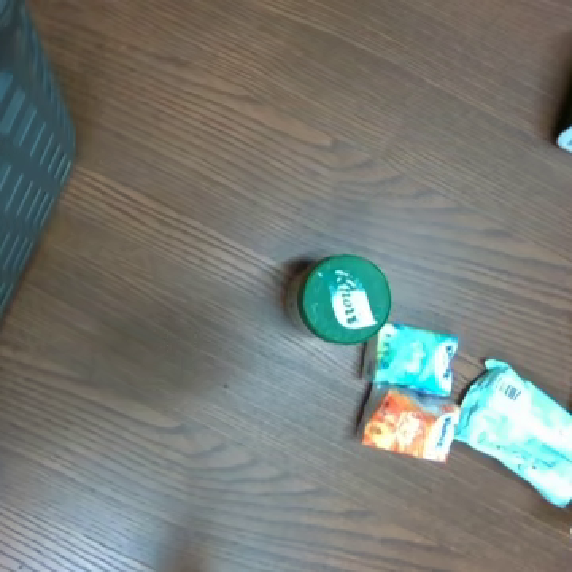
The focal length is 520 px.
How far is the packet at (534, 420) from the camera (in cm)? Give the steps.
Physical span ≈ 7.1 cm
Edges: (505, 464), (550, 397)
Span in the image = √((550 − 505)² + (464 − 397)²) = 81 px
Distance = focal length × physical span ÷ span in the image = 520 × 7.1 ÷ 81 = 45.6 cm
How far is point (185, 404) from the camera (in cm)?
44.5
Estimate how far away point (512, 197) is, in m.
0.475
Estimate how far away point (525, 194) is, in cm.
47.6
